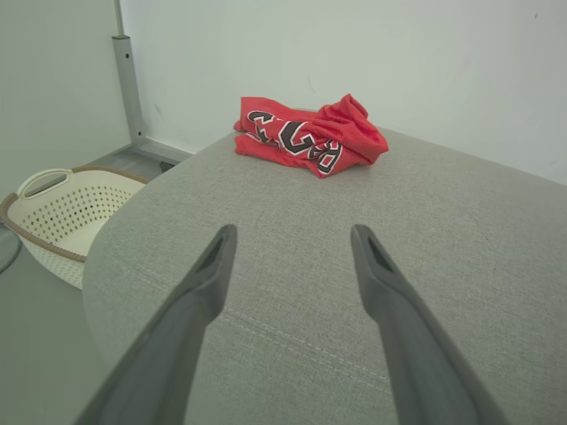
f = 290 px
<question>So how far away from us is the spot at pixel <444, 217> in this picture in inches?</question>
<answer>11.8 inches.</answer>
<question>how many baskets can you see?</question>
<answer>just one</answer>
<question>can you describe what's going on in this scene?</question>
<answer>a grey table with a rounded edge has a crumpled red piece of fabric with black and white lettering lying near the back. a cream basket with holes in it sits lower down to the left, and there's a plain pale wall behind. two dark gripper fingers reach in from the bottom.</answer>
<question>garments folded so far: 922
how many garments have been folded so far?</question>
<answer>922 garments</answer>
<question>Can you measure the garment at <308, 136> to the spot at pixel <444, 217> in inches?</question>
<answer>Roughly 6.8 inches in a straight line.</answer>
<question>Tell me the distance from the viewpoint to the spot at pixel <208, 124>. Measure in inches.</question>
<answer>Depth: 32.0 inches.</answer>
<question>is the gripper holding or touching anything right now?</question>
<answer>no, its fingers are open with nothing between them.</answer>
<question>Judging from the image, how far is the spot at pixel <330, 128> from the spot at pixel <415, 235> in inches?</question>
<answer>It comes to 5.9 inches.</answer>
